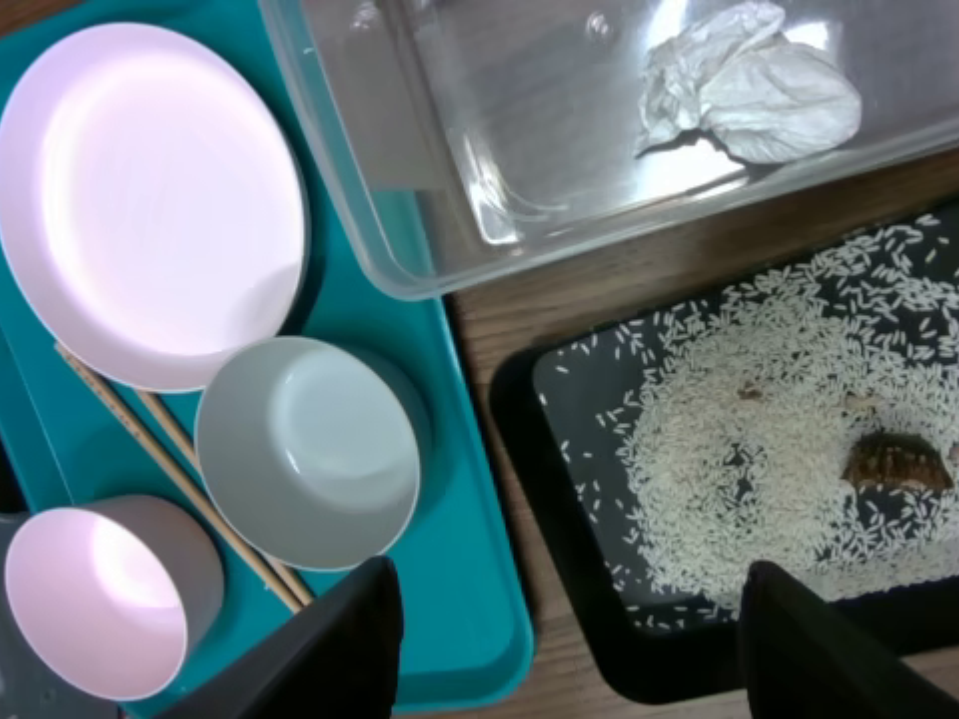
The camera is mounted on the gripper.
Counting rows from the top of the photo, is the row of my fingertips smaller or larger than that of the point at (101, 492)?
larger

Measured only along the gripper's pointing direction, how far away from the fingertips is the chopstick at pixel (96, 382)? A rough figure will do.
approx. 26 centimeters

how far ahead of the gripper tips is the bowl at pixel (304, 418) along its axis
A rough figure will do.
approx. 24 centimeters

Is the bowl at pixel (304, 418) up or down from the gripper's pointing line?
down

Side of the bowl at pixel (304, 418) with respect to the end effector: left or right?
left

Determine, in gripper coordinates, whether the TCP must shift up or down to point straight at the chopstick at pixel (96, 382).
down

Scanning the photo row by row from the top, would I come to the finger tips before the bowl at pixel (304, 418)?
no

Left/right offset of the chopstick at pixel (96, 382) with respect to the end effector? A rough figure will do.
28 centimeters left

